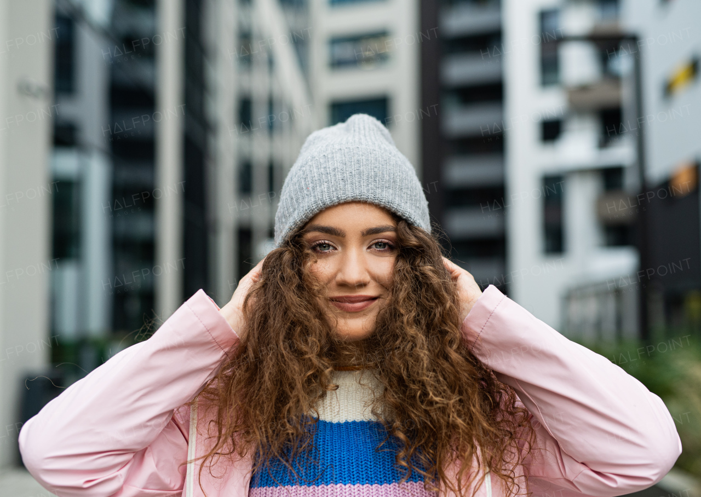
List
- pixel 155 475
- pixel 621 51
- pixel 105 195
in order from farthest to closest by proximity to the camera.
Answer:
pixel 621 51 > pixel 105 195 > pixel 155 475

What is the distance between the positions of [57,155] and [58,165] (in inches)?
4.5

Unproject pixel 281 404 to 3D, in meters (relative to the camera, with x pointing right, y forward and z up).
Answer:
(-0.21, 1.77, -0.47)

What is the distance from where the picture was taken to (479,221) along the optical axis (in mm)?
38000

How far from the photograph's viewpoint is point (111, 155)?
8.23m

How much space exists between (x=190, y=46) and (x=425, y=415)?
11.9 meters

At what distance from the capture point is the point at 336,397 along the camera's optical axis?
1.89 metres

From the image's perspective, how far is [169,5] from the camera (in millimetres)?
10594

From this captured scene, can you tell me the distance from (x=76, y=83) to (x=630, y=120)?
766cm

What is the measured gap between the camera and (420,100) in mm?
35031

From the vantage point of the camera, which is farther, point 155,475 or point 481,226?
point 481,226

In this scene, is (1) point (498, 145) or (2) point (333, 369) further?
(1) point (498, 145)

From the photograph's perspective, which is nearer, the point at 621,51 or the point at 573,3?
the point at 621,51

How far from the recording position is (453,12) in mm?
37562

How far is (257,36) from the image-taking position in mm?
17578

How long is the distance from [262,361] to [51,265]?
5.21m

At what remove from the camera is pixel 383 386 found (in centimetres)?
189

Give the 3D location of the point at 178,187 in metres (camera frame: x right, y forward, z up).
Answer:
(-3.25, 11.07, 1.15)

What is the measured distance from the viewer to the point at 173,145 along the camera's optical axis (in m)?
10.8

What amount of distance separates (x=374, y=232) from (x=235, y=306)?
0.49 metres

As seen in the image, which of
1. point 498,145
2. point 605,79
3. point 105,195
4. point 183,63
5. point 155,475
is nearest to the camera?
point 155,475

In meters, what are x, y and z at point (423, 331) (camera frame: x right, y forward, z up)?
(0.23, 1.83, -0.26)

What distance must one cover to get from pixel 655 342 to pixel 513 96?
28.4m
